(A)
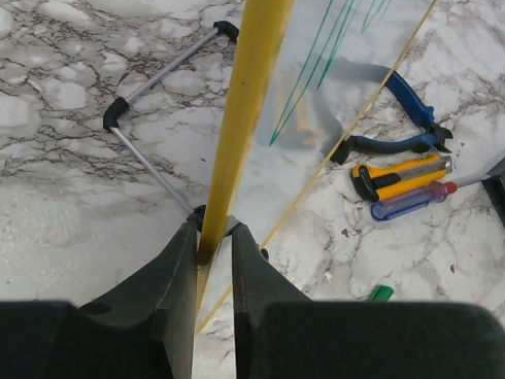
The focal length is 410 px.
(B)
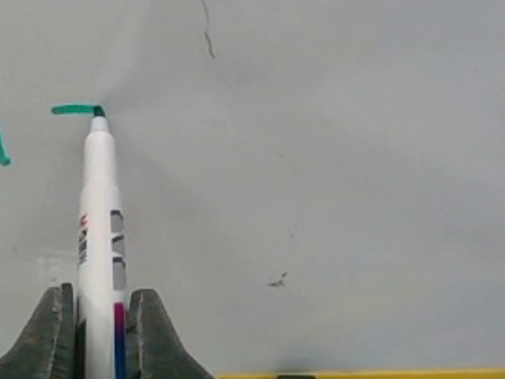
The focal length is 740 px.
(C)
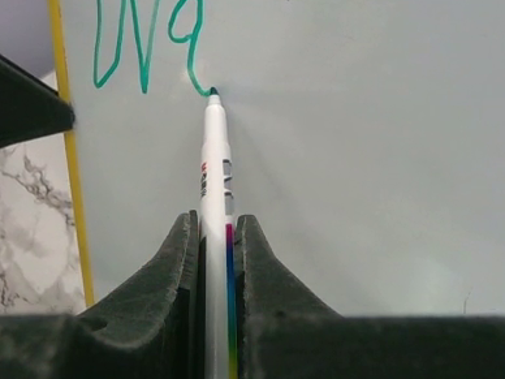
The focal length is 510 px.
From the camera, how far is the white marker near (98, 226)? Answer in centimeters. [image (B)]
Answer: 15.6 centimeters
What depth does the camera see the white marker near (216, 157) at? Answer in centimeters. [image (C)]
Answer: 16.1 centimeters
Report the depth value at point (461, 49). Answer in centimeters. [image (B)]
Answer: 19.7 centimeters
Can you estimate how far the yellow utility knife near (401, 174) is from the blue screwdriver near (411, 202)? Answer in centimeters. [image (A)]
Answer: 3.1 centimeters
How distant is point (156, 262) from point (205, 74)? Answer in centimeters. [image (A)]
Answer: 27.0 centimeters
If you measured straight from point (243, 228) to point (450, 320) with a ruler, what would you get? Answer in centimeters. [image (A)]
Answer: 10.6 centimeters
